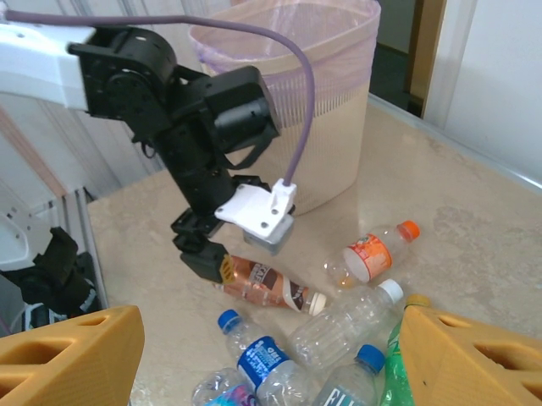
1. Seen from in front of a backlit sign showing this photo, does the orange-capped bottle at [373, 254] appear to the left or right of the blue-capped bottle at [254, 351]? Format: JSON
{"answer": "right"}
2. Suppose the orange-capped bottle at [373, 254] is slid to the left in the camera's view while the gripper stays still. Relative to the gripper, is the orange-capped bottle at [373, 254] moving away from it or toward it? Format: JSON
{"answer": "toward it"}
